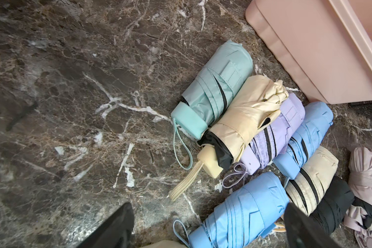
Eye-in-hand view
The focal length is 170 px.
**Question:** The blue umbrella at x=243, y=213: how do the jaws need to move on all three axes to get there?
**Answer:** 0.052 metres right; 0.139 metres down; 0.094 metres forward

